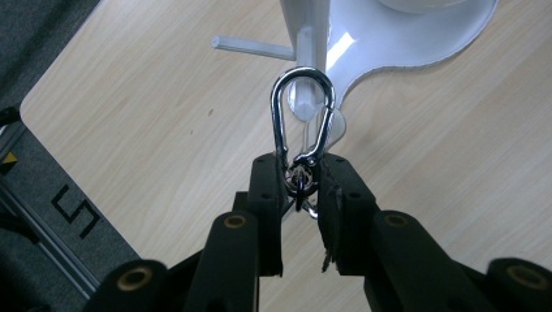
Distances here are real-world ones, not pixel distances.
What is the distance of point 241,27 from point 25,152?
126.4cm

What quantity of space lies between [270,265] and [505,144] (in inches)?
12.32

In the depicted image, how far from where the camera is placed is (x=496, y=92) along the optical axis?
28.5 centimetres

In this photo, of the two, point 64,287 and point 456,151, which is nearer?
point 456,151

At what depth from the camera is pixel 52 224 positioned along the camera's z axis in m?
1.104

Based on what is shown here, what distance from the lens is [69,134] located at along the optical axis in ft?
1.189

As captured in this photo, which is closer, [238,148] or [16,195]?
[238,148]

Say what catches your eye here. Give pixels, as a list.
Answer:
- carabiner (302, 120)

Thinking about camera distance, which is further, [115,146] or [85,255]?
[85,255]

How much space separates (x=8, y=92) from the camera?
1.241 metres

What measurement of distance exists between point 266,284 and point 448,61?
0.311 meters

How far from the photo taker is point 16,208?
111.6 centimetres

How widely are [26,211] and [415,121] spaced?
1.430 m

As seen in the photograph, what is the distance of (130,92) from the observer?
34.9cm

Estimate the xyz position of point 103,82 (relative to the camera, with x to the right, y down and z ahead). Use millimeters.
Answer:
(-219, -94, 355)

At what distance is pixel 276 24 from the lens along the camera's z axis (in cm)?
32.1

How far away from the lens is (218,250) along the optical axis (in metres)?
0.061

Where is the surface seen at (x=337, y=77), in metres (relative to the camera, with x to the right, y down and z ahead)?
(0.065, -0.083, 0.297)
